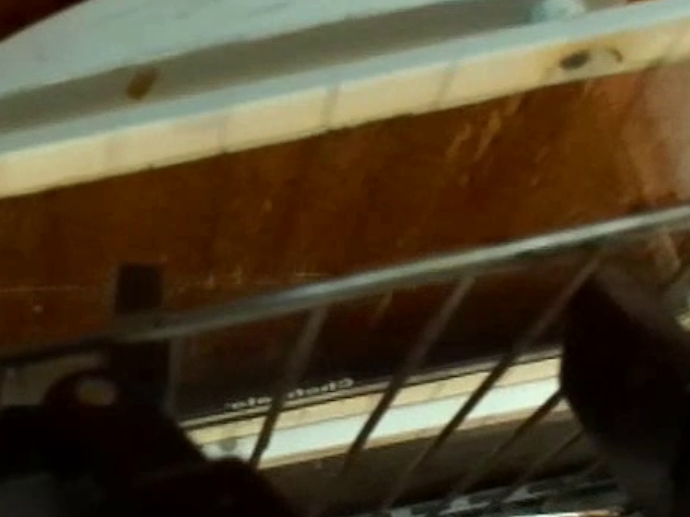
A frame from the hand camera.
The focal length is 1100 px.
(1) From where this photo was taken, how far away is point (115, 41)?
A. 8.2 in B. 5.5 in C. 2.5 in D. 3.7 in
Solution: A.
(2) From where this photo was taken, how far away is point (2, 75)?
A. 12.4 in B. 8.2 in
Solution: B.
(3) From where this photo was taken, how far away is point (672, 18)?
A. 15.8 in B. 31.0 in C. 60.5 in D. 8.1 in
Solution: D.
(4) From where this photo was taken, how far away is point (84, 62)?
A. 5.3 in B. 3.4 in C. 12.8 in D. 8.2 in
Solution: D.
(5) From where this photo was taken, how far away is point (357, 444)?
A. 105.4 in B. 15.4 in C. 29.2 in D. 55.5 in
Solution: B.
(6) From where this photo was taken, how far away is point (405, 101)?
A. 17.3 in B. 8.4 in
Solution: B.
